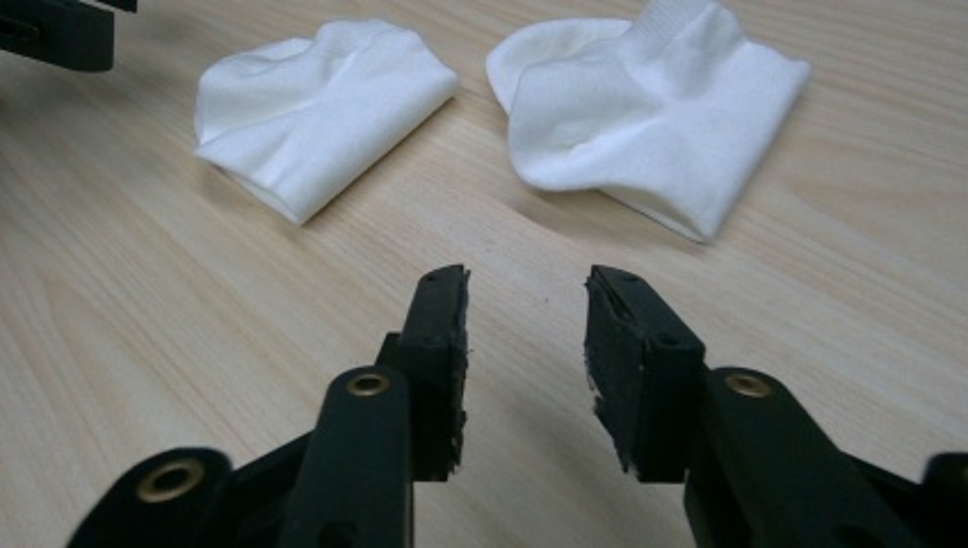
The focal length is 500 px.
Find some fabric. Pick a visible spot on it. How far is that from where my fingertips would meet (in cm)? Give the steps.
Where the fingertips would meet: at (522, 302), depth ≈ 11.2 cm
Fabric: at (311, 103), depth ≈ 18.1 cm
Ahead = object depth - fingertip depth = 18.1 - 11.2 = 6.9 cm
Right of the fingertips ≈ -7.2 cm
Down from the fingertips ≈ -6.9 cm
Total distance = sqrt(ahead^2 + right^2 + down^2) = sqrt(6.9^2 + (-7.2)^2 + (-6.9)^2) = 12.1 cm
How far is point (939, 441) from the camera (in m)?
0.117
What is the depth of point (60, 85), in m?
0.237
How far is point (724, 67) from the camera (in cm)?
16.7
